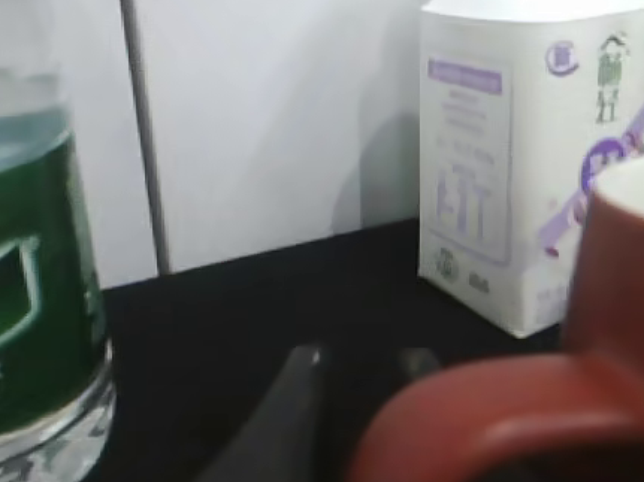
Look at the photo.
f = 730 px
Could you estimate how far the point at 217,181 is from the camera? A rough figure will do. -> 25 cm.
What's the distance from my viewpoint to the point at 121,329? A rough figure will do. -> 23 cm.
What distance separates the point at 163,367 from the camera? A rough figure will do. -> 21 cm.
Can you estimate how far the point at 263,181 is from the point at 451,179? A rough figure will do. -> 7 cm.
Is the point at 163,361 more than 9 cm from where the picture was taken? Reply YES or NO. -> YES.
Depth of the point at 263,181 minus depth of the point at 447,38? A rough figure will do. -> 5 cm.
